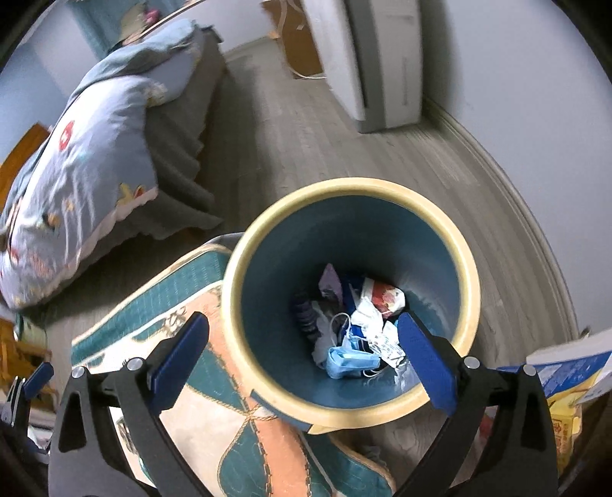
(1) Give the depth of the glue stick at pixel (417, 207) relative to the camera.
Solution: not in the image
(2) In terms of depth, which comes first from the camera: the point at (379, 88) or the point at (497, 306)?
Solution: the point at (497, 306)
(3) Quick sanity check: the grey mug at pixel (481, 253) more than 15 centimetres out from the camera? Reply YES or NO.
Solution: grey mug not found
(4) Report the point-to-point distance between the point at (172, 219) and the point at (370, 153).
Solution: 57.0 centimetres
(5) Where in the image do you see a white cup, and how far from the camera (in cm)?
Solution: white cup not found
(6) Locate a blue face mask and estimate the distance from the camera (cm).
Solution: (348, 361), 30.3 centimetres
